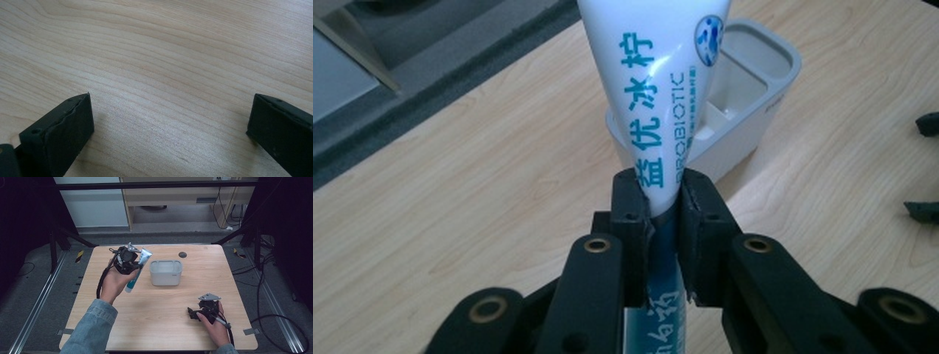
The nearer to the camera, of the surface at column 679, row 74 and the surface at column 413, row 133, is the surface at column 679, row 74.
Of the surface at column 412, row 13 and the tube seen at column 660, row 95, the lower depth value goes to the tube seen at column 660, row 95.
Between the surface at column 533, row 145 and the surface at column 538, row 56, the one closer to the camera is the surface at column 533, row 145.
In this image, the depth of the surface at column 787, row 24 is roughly 40.2 centimetres.
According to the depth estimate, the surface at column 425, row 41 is 138.9 centimetres from the camera.
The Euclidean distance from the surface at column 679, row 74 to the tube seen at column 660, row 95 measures 0.6 centimetres.
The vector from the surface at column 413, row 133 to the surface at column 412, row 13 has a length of 148.6 centimetres.
